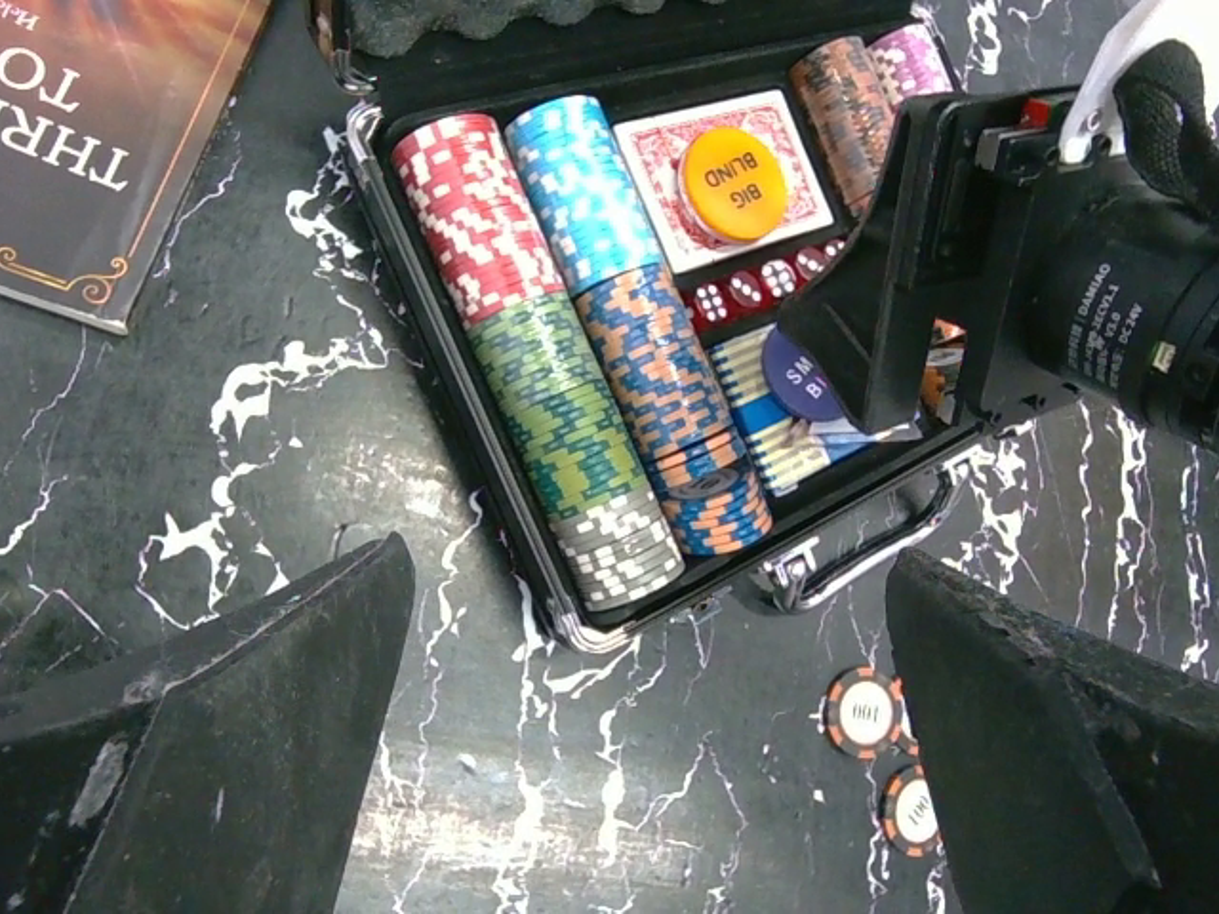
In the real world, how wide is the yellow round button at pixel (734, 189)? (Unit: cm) Around 4.8 cm across.
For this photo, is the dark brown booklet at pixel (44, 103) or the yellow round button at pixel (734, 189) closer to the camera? That would be the dark brown booklet.
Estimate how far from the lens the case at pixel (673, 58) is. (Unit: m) I'd estimate 0.330 m.
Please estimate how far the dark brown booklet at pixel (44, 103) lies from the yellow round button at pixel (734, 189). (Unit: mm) Roughly 241 mm.
